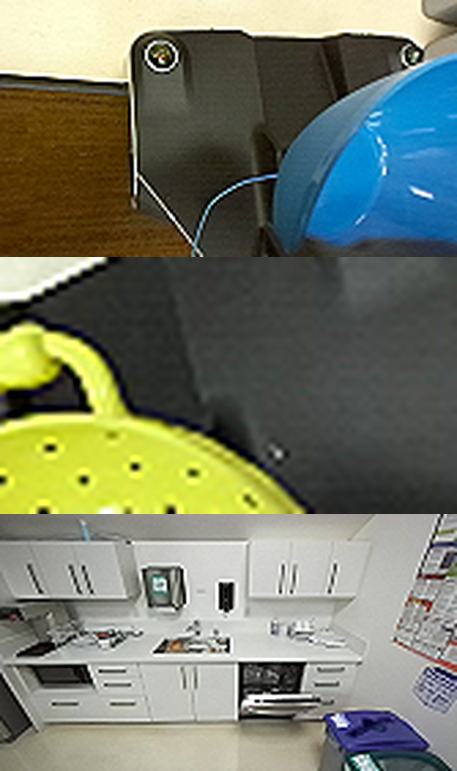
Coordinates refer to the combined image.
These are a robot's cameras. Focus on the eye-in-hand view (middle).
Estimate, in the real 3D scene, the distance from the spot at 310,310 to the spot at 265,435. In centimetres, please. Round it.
I get 10 centimetres.
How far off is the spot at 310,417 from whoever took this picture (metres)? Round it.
The spot at 310,417 sits about 0.42 metres away.
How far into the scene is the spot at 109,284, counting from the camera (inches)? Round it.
Close to 23 inches.
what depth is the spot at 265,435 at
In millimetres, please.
Its depth is about 435 millimetres.
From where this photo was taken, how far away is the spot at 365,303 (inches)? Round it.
It's about 17 inches away.
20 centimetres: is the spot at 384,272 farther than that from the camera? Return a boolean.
True
